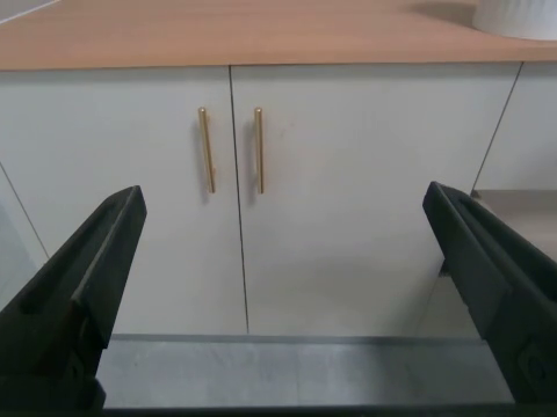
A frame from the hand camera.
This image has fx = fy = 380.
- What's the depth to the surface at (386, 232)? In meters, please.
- about 0.673 meters
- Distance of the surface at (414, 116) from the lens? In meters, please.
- about 0.533 meters
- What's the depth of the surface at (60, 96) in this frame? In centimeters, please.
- about 50.0 centimeters
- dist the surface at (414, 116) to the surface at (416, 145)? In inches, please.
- about 1.9 inches
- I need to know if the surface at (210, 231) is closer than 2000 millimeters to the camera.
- yes
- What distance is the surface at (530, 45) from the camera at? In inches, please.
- about 19.0 inches
